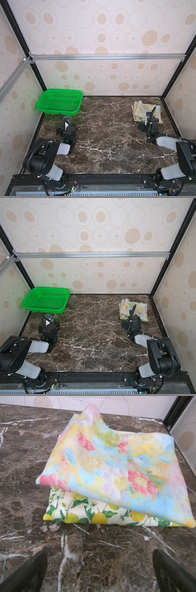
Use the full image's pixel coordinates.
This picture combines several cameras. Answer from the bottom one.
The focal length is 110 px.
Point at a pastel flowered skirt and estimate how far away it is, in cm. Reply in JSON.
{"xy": [113, 467], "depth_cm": 15.7}
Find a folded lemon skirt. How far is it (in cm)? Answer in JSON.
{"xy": [96, 514], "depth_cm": 15.6}
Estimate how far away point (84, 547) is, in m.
0.16
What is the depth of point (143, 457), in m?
0.20
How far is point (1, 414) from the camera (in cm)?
26.8
